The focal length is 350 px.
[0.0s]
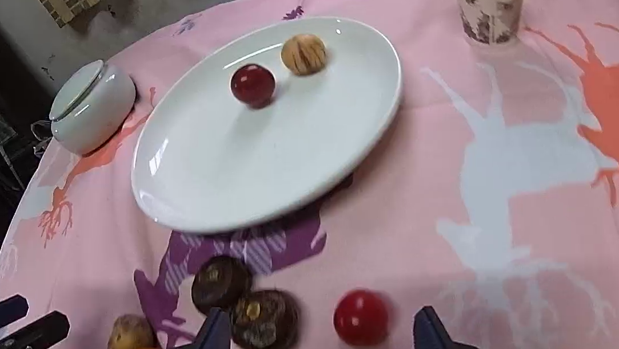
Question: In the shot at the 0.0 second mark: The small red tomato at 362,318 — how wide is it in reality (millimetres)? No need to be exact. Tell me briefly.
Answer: Looks like 31 mm.

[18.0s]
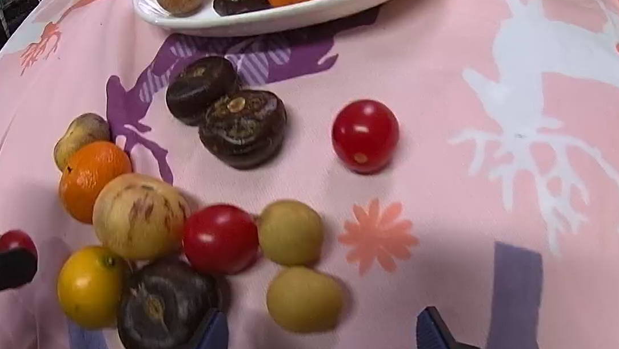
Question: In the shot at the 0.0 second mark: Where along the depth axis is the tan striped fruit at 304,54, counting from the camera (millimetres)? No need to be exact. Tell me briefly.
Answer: About 292 mm.

